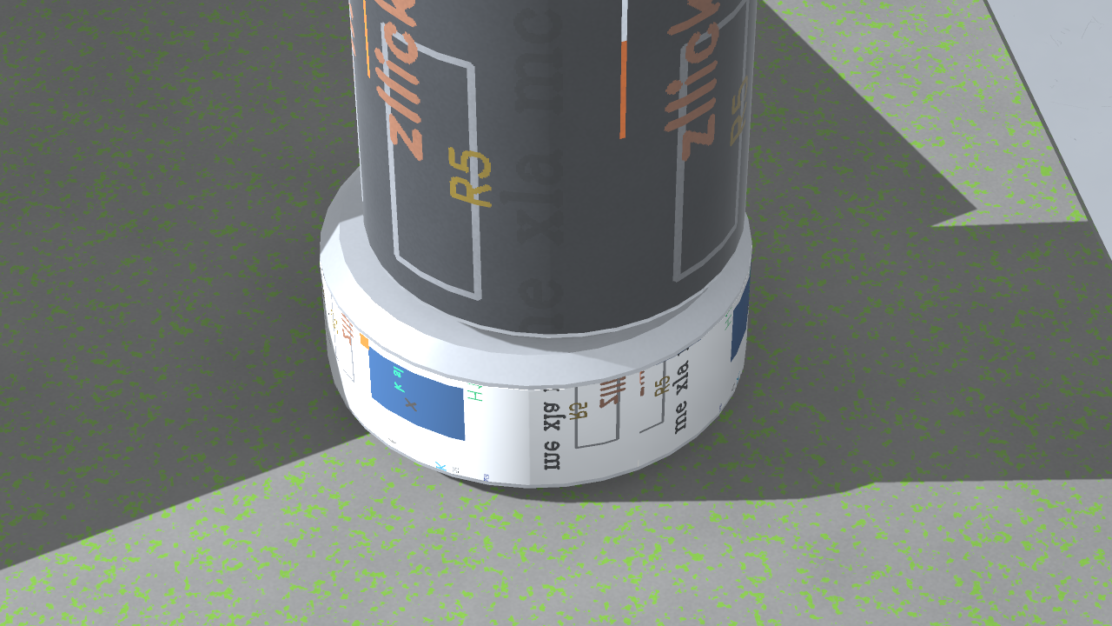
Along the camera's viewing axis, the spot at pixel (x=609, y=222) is 0.476 metres out.
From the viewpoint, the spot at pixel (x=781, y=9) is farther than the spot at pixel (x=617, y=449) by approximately 0.126 metres.
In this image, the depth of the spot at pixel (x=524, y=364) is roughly 0.495 metres.
